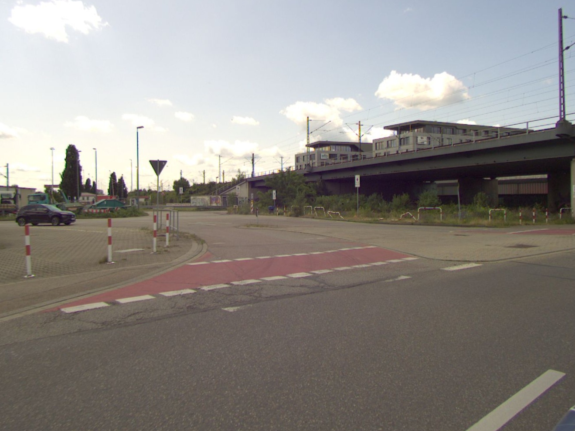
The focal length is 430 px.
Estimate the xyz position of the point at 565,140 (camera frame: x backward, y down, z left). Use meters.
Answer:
(-36.59, -5.75, -21.59)

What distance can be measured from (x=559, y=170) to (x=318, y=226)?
4463cm

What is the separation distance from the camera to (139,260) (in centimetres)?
1008

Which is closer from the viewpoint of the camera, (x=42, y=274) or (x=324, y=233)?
(x=42, y=274)

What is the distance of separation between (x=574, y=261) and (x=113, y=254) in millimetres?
11636

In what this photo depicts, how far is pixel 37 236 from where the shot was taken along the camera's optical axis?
657 inches

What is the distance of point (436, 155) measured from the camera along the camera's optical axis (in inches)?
1948

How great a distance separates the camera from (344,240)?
16.8 metres

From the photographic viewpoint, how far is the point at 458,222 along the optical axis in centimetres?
3027

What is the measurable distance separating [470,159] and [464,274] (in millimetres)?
39720

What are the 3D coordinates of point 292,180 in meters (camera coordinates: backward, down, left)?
(-56.05, -4.38, -0.57)

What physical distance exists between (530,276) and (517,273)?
0.25 m

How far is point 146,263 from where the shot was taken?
975 cm

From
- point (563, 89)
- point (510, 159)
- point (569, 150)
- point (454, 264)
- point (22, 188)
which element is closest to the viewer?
point (454, 264)

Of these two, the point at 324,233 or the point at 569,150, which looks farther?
the point at 569,150

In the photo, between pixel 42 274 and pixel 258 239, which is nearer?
pixel 42 274

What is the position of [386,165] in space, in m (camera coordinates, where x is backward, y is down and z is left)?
(-57.74, -6.32, -12.68)

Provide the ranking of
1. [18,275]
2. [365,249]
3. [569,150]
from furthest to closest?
[569,150] → [365,249] → [18,275]

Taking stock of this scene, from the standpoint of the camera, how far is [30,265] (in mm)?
9518

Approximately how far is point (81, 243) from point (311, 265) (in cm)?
856

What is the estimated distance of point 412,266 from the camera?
9882 millimetres

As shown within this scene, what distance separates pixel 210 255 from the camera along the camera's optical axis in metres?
11.4

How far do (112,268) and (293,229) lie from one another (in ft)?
50.2
